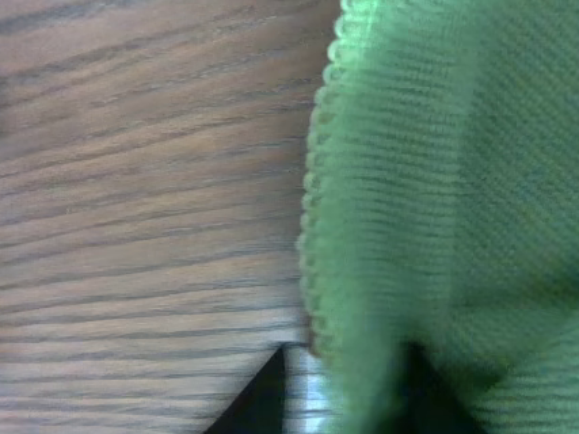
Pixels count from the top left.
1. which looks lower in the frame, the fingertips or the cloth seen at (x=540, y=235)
the fingertips
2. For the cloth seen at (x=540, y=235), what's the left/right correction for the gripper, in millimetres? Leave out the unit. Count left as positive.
-39
